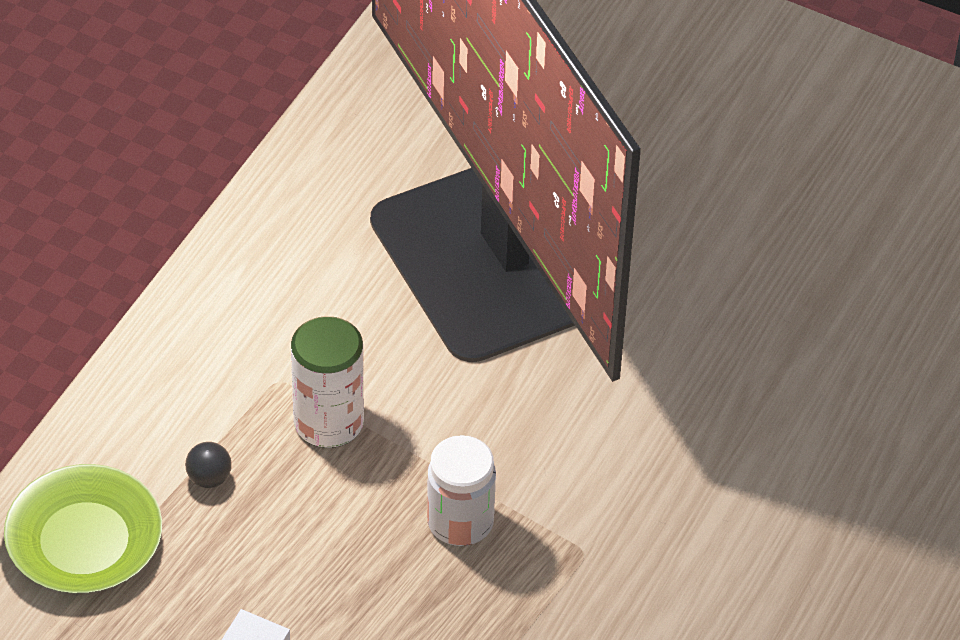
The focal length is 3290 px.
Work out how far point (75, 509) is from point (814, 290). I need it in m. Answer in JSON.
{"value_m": 0.75}
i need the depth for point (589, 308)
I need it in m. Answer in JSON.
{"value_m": 2.98}
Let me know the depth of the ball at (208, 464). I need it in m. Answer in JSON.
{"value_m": 3.01}
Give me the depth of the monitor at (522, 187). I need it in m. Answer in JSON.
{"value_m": 3.03}
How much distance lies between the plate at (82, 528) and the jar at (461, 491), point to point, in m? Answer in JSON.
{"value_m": 0.35}
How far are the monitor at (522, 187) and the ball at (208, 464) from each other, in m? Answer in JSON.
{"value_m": 0.39}
